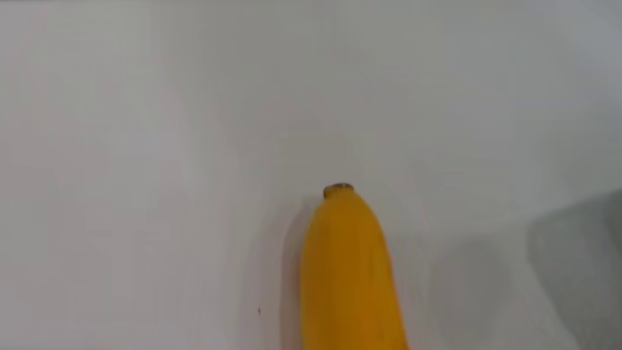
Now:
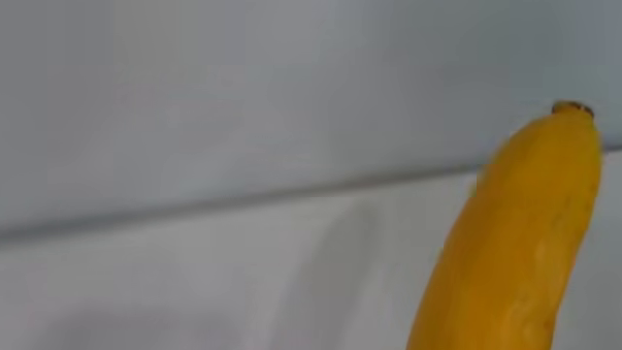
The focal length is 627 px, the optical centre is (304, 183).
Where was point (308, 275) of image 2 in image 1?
[204, 77]
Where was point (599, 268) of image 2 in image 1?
[486, 78]
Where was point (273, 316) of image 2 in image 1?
[168, 115]
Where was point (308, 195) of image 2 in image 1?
[194, 2]
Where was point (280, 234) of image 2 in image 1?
[166, 37]
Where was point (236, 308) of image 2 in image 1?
[123, 106]
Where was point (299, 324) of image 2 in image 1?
[199, 124]
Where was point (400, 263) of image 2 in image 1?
[301, 70]
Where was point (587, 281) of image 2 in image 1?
[477, 88]
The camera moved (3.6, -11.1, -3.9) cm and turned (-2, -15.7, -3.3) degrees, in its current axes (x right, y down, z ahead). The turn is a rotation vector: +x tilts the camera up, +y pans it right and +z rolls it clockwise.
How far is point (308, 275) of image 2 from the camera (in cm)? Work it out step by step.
In image 1: (204, 77)
Lens distortion: small
Corrected for the turn = (204, 77) rotated by (2, 15.7, 3.3) degrees = (384, 54)
Shift in y = 54 - 275 = -221 px
Pixels from centre = 54 - 183 = -129 px
Depth = (focal length · move down - pixels from centre · move ahead) / shift = (627 · (-11.1) - (-129) · (-3.9)) / (-221) = (-6959.7 - 503.1) / (-221) = -7462.8 / (-221) = 33.8 cm
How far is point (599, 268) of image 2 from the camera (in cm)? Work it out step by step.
In image 1: (486, 78)
Lens distortion: small
Corrected for the turn = (486, 78) rotated by (2, 15.7, 3.3) degrees = (704, 57)
Shift in y = 57 - 268 = -211 px
Pixels from centre = 57 - 183 = -126 px
Depth = (focal length · move down - pixels from centre · move ahead) / shift = (627 · (-11.1) - (-126) · (-3.9)) / (-211) = (-6959.7 - 491.4) / (-211) = -7451.1 / (-211) = 35.3 cm
